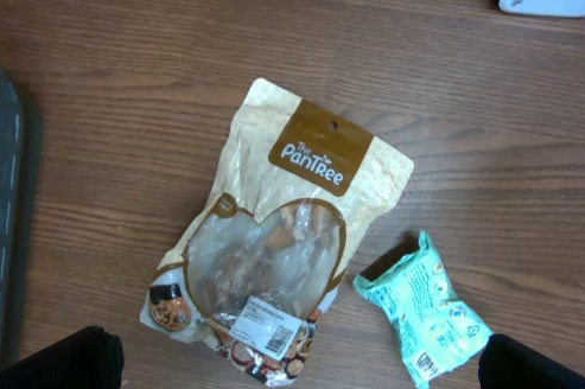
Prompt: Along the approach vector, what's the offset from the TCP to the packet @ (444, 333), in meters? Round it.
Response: Approximately 0.17 meters.

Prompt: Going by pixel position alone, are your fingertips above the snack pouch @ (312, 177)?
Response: No.

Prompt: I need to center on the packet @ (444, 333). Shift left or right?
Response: I'd say right.

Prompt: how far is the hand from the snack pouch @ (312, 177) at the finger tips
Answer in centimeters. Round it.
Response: Looks like 22 centimeters.

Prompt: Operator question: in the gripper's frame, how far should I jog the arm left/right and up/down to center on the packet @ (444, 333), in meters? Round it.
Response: Move the gripper 0.12 meters right and 0.15 meters down.

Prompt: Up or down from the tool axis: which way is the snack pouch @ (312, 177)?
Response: Move the gripper down.

